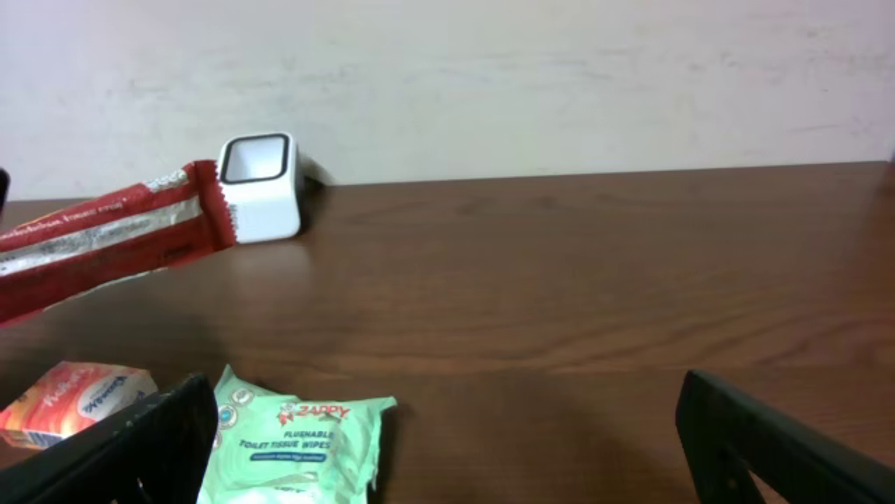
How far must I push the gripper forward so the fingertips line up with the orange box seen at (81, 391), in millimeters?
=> The orange box seen at (81, 391) is 144 millimeters ahead.
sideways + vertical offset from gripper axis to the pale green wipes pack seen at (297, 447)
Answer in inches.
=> To center the pale green wipes pack seen at (297, 447) on the tool axis, the gripper moves 3.1 inches left and 4.9 inches down.
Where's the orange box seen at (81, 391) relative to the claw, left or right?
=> left
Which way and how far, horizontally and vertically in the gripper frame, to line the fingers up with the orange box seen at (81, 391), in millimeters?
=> To center the orange box seen at (81, 391) on the tool axis, the gripper moves 226 millimeters left and 125 millimeters down.
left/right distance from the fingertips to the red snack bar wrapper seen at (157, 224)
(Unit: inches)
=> Probably 5.0 inches left.
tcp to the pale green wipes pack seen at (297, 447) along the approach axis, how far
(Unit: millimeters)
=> Still 103 millimeters.
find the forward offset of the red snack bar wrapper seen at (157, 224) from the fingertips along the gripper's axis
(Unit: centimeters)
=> 11.2 centimeters forward.
